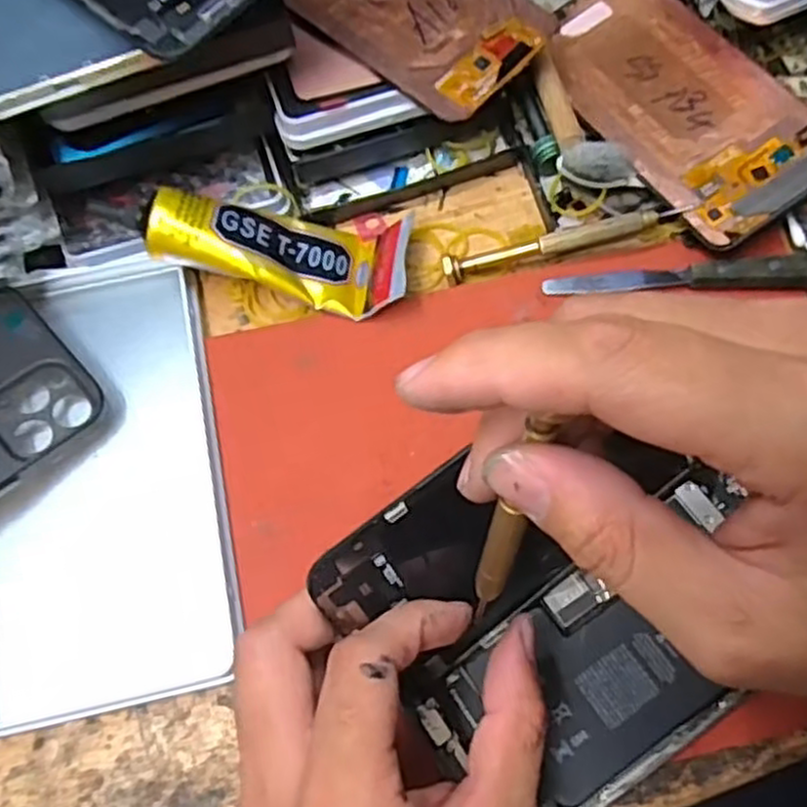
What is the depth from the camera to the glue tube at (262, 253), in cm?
31.9
